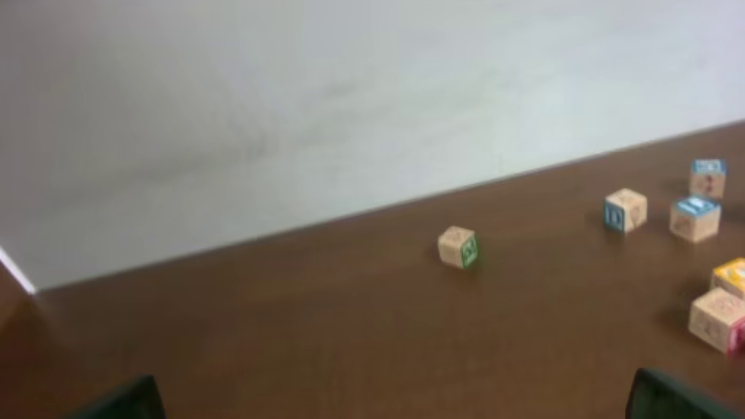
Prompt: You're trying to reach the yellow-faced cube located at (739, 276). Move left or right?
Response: Right

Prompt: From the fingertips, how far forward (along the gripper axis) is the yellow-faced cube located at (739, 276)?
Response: 24.6 cm

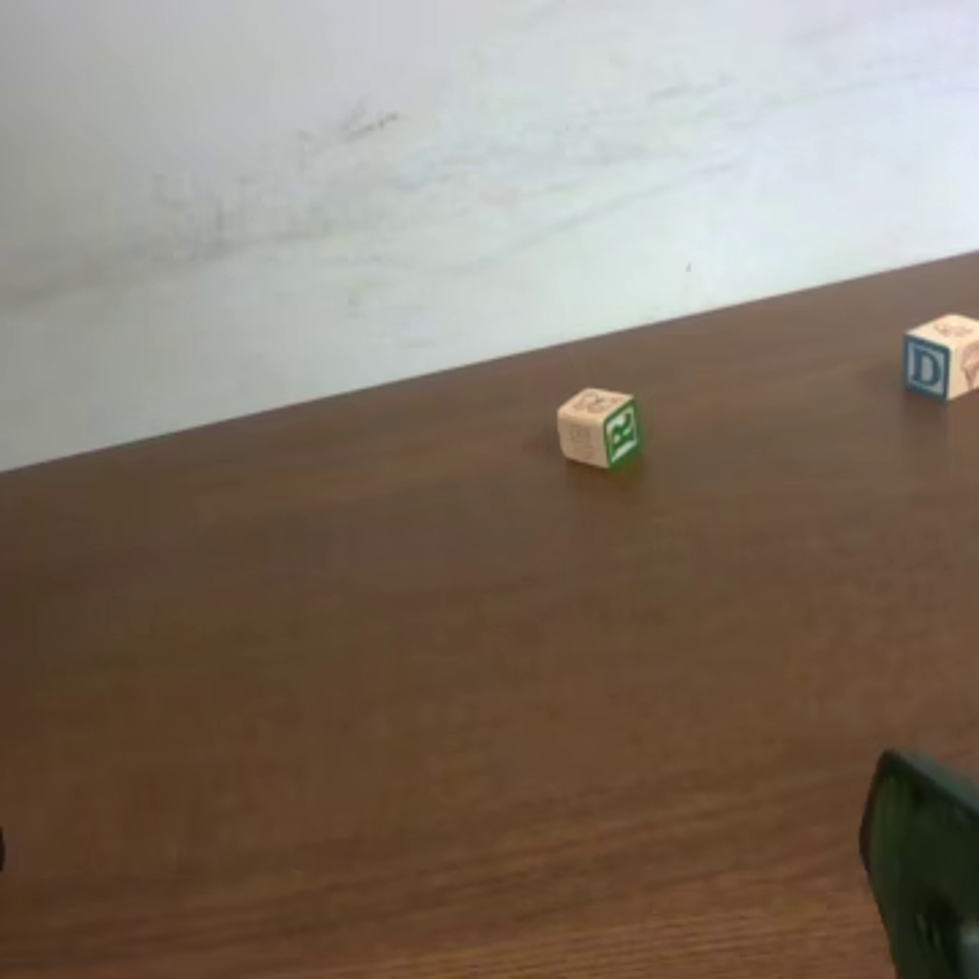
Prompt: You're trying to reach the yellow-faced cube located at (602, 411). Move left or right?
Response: Right

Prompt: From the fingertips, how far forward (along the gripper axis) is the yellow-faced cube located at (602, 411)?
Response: 35.7 cm

